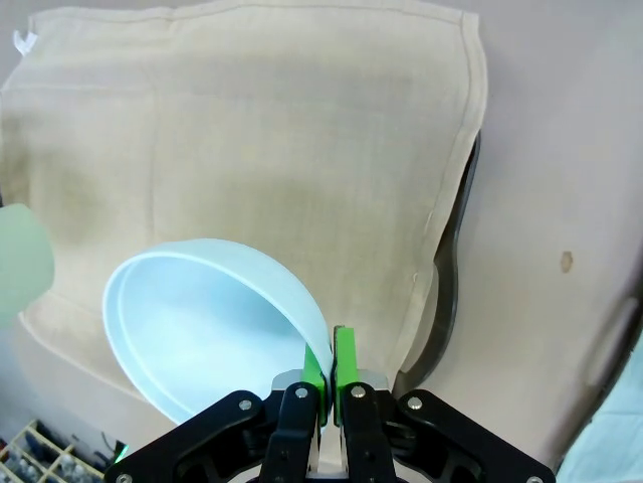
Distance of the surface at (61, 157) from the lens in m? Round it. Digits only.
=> 0.25
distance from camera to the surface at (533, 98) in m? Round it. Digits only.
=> 0.18
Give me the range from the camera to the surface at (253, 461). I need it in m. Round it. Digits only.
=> 0.10
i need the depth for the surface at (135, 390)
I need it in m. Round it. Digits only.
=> 0.29
